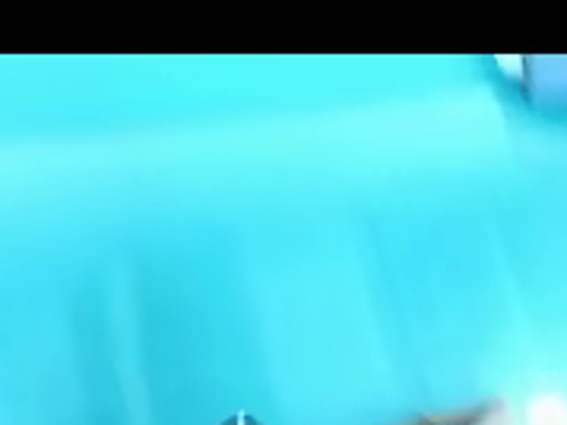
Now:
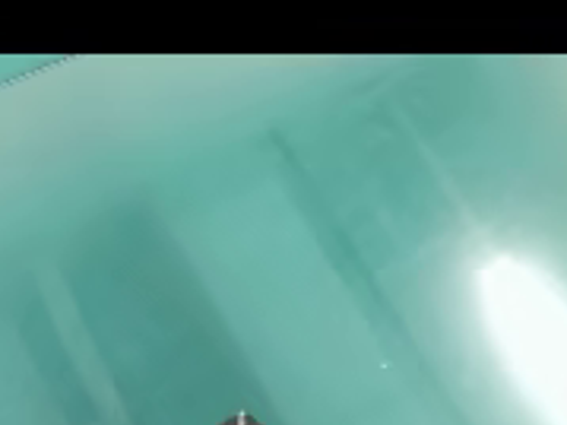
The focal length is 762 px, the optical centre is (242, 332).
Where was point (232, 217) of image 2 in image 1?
[469, 327]
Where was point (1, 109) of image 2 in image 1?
[283, 163]
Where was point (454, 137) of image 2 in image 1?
out of view
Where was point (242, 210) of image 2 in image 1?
[478, 323]
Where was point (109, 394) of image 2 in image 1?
out of view
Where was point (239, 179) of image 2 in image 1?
[481, 292]
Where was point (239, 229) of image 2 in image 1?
[472, 340]
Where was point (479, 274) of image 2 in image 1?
out of view
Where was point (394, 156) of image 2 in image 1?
out of view
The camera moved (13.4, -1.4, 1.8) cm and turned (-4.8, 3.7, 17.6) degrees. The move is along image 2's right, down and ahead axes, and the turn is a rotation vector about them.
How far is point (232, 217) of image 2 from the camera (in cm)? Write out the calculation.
In image 1: (469, 327)
Lens distortion: small
Without the rotation = (469, 327) rotated by (4.8, -3.7, -17.6) degrees = (397, 204)
Parallax in x = 397 − 232 = 165 px
Pixels from centre = 397 − 242 = 155 px
Depth = (focal length × move right − pixels from centre × move ahead) / parallax = (762 × 13.4 − 155 × 1.8) / 165 = (10210.8 − 279) / 165 = 9931.8 / 165 = 60.2 cm
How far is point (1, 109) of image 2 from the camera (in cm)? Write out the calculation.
In image 1: (283, 163)
Lens distortion: small
Without the rotation = (283, 163) rotated by (4.8, -3.7, -17.6) degrees = (171, 98)
Parallax in x = 171 − 1 = 170 px
Pixels from centre = 171 − 242 = -71 px
Depth = (focal length × move right − pixels from centre × move ahead) / parallax = (762 × 13.4 − (-71) × 1.8) / 170 = (10210.8 − (-127.8)) / 170 = 10338.6 / 170 = 60.8 cm
